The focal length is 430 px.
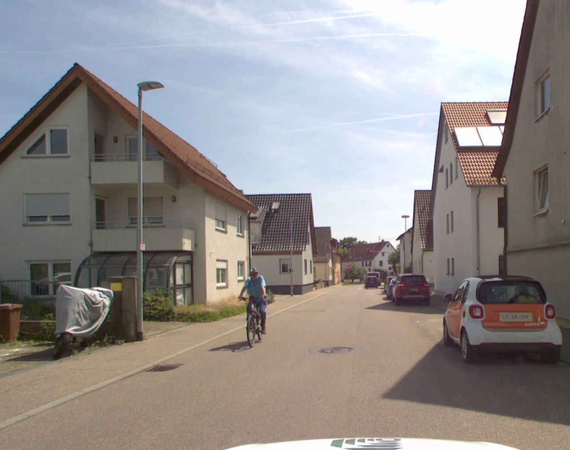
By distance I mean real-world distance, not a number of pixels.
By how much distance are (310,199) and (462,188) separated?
22009mm

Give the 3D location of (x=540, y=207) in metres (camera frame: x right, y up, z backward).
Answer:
(7.75, 0.56, -12.00)

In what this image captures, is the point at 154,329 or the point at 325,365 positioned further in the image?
the point at 154,329

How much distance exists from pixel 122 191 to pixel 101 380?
14.5 metres

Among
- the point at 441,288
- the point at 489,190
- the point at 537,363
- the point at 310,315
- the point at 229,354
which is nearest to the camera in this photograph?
the point at 537,363

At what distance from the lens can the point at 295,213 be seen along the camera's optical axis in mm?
41748

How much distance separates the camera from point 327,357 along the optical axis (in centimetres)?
787

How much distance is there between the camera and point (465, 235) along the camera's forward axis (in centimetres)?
2089

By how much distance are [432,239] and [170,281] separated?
83.3ft

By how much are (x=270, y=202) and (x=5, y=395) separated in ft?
122

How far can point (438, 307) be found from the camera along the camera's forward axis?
19.6 metres

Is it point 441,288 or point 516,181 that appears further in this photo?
point 441,288

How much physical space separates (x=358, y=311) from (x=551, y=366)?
39.5 ft

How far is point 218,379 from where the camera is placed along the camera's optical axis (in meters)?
6.68

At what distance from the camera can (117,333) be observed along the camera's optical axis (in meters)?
11.2

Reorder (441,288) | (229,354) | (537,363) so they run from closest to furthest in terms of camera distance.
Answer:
(537,363) → (229,354) → (441,288)

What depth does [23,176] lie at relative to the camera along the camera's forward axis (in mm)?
19920

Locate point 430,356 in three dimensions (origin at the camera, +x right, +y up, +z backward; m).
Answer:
(2.74, -2.41, -7.50)

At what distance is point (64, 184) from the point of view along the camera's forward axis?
19564mm

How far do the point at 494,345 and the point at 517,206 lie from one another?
836 centimetres

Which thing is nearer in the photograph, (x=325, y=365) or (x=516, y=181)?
(x=325, y=365)

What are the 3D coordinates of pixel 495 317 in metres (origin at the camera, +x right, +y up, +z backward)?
(3.58, -1.54, -6.69)

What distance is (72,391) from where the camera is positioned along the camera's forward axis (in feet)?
20.8
